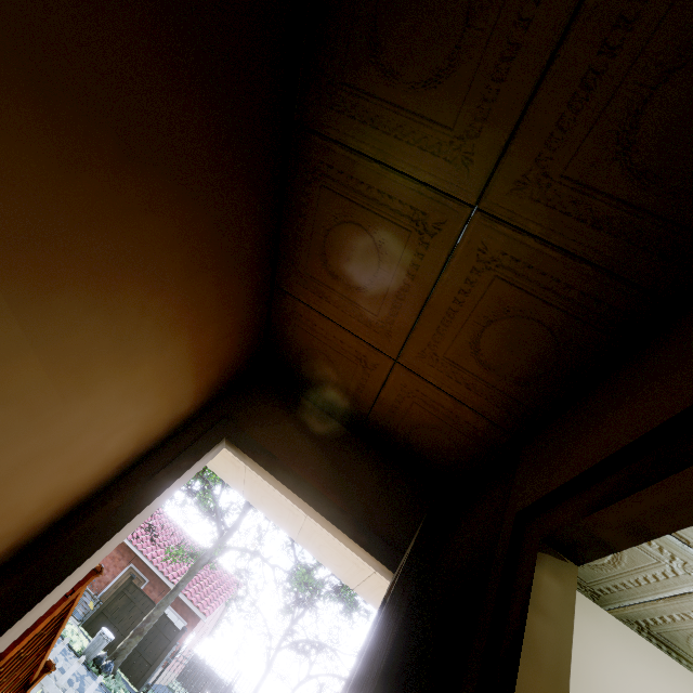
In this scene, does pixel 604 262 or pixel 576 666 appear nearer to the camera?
pixel 604 262

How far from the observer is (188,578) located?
1655 centimetres

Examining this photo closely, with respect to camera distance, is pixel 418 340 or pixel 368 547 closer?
pixel 418 340

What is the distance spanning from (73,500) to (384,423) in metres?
1.91

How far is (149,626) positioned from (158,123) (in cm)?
2054

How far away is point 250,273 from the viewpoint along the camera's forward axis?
6.96 ft

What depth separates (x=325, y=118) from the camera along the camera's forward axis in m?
1.63

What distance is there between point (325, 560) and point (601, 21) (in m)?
5.41

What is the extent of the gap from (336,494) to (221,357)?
1.23m

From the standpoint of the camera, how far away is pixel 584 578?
2266 mm

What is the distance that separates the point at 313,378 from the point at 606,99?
2215 millimetres

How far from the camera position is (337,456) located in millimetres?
2615

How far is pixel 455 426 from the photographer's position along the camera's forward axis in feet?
7.17

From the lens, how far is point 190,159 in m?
1.37

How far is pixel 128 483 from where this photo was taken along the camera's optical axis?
2.15 m

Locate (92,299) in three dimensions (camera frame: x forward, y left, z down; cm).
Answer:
(134, 99, -18)

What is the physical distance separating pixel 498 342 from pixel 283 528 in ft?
14.6

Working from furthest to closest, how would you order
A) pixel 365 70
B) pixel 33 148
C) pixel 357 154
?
1. pixel 357 154
2. pixel 365 70
3. pixel 33 148

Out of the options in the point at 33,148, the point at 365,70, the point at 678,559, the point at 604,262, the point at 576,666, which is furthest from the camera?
the point at 576,666

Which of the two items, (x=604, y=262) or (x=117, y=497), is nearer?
(x=604, y=262)

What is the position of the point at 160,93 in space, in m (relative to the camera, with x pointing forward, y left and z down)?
(1.15, 0.62, -0.84)

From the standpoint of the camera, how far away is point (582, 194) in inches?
50.1

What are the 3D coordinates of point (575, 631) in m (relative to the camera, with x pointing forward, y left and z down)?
(2.18, -1.44, 1.80)
